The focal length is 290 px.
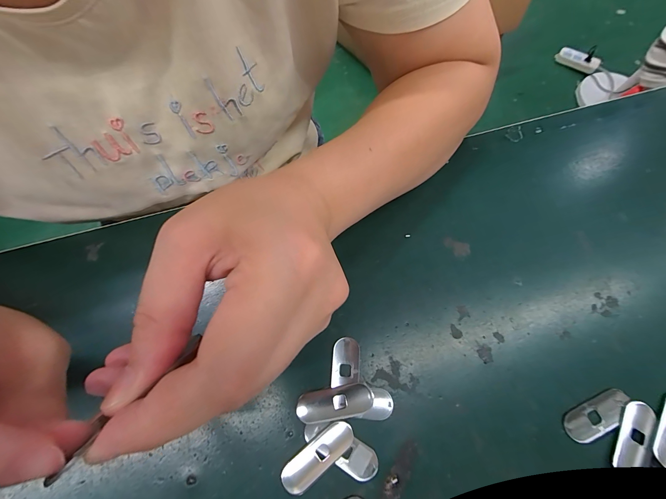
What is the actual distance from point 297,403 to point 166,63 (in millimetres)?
231

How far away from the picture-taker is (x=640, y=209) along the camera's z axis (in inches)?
9.90

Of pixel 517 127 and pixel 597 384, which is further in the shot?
pixel 517 127

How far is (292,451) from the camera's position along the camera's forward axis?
0.613ft

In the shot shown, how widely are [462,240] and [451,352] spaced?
3.59 inches

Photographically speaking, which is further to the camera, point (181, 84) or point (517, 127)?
point (517, 127)

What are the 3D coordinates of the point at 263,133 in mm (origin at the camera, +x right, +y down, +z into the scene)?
(-55, -92, 230)

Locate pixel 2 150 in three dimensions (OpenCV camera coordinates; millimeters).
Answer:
(-196, -59, 172)

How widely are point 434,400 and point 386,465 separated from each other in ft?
0.17

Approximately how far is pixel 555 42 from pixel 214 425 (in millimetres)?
1831

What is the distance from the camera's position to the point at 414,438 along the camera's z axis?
7.50 inches

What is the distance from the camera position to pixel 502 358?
8.20 inches

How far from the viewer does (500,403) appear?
0.647ft

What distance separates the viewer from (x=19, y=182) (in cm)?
19.7

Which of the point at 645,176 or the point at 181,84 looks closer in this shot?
the point at 181,84

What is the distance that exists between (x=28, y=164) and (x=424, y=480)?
31.9 centimetres

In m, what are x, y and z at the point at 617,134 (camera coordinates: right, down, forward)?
(0.276, -0.111, 0.281)

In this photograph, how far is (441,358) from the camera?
0.687 ft

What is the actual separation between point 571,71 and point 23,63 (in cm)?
171.6

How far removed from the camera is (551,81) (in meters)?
1.25

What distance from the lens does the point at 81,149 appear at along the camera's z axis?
0.19 meters

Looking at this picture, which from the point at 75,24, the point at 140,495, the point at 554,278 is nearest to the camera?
the point at 75,24

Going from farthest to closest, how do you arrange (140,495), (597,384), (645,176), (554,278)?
(645,176)
(554,278)
(597,384)
(140,495)
